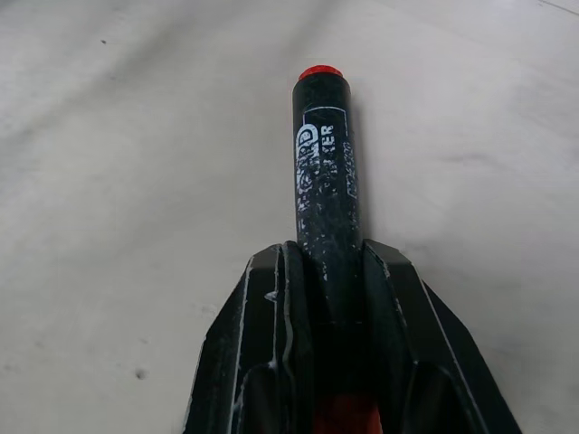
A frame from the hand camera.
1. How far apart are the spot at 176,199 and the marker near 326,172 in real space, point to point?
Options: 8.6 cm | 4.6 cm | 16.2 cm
4.6 cm
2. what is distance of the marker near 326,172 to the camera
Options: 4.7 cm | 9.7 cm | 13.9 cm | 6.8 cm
9.7 cm
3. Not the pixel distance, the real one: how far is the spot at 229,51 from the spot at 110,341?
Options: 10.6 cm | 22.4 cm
10.6 cm
